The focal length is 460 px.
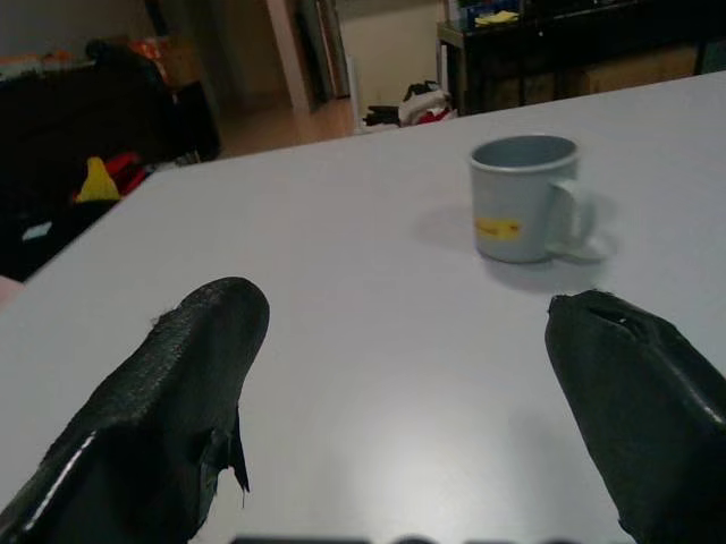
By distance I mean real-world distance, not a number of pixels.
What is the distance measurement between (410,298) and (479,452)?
13.9cm

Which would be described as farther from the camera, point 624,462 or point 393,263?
point 393,263

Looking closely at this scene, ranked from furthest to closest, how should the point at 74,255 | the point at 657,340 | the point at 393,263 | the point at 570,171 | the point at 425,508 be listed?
the point at 74,255, the point at 393,263, the point at 570,171, the point at 425,508, the point at 657,340

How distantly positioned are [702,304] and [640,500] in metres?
0.269

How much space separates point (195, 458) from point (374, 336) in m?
0.250

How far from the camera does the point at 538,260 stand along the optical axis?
0.346 metres

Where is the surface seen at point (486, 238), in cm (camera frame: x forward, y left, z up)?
(35.8, -9.2, 2.6)

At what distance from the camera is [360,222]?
18.22 inches

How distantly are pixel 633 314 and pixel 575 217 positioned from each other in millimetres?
269

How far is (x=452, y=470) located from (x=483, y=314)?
0.398ft

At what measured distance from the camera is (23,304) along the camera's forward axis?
45.2 centimetres

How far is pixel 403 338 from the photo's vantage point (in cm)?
31.0

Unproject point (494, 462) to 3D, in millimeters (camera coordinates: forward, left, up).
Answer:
(221, -61, -91)

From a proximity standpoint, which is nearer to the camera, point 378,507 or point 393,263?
point 378,507

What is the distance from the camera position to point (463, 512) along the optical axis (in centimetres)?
20.4

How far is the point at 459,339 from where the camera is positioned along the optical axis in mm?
299

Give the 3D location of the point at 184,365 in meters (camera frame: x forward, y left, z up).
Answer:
(0.067, 0.026, -0.013)

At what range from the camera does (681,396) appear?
0.064 m

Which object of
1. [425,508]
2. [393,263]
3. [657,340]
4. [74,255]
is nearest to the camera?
[657,340]

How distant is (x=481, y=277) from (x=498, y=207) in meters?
0.053

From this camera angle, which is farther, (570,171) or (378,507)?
(570,171)

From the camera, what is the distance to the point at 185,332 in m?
0.072

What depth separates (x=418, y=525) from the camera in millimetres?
203
